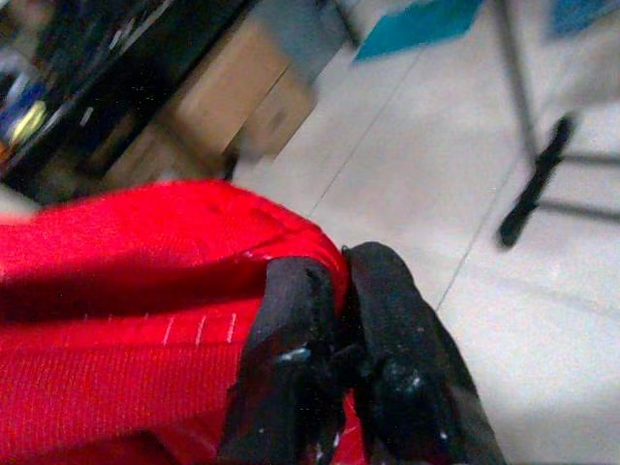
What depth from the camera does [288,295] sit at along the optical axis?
0.067 metres

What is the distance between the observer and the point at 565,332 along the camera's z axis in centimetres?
71.2

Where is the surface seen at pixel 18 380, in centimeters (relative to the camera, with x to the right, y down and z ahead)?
(-6.2, 3.3, 8.4)

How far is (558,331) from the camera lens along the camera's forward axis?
0.719 meters

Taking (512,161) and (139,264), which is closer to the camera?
(139,264)

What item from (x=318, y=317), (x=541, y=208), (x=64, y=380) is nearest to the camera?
(x=318, y=317)

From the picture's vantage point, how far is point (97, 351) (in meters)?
0.087

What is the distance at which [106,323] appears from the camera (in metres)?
0.092

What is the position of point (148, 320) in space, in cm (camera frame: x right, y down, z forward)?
(-3.8, 2.2, 9.2)

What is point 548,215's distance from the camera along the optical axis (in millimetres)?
838

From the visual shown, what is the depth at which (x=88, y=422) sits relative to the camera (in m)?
0.083

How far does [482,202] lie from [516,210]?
0.092 metres

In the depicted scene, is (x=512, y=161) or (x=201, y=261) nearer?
(x=201, y=261)

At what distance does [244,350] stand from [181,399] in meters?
0.030

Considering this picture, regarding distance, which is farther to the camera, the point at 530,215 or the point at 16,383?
the point at 530,215

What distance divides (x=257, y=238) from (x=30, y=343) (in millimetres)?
57

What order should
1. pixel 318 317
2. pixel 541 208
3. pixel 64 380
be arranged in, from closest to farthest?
1. pixel 318 317
2. pixel 64 380
3. pixel 541 208

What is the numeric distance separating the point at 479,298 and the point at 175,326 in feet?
2.768

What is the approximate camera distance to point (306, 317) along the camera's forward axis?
0.206 feet

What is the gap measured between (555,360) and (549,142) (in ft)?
1.645

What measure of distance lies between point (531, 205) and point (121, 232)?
0.931 meters

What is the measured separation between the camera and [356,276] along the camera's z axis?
7.7 centimetres

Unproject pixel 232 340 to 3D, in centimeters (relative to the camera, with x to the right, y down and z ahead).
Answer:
(-1.7, 2.6, 8.8)
